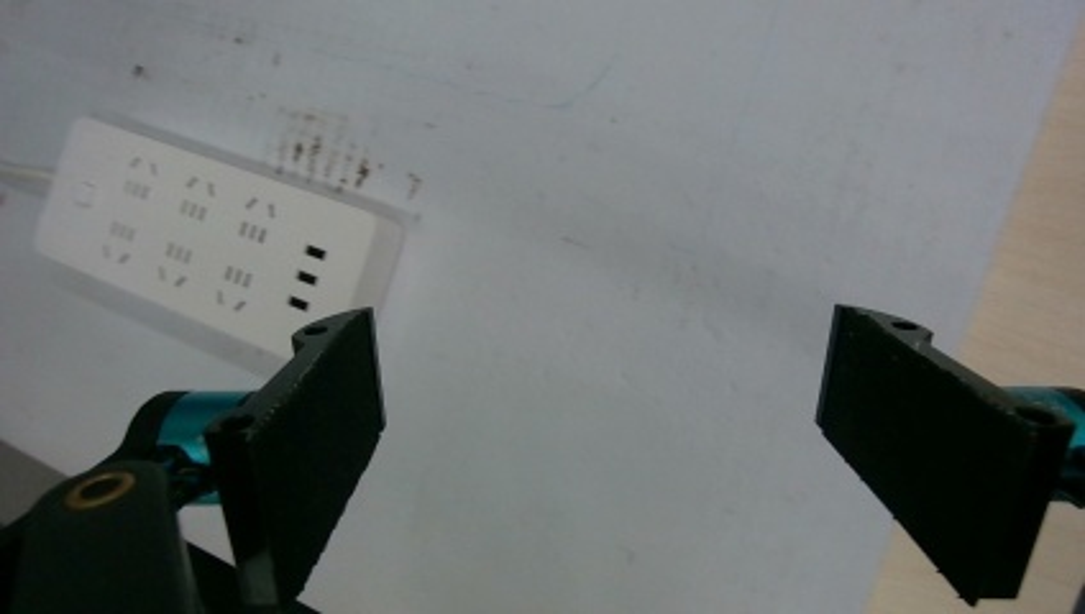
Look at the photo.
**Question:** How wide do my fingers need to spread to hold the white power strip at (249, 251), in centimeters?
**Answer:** Approx. 9.0 cm

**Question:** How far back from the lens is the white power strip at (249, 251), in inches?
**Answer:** Approx. 11.6 in

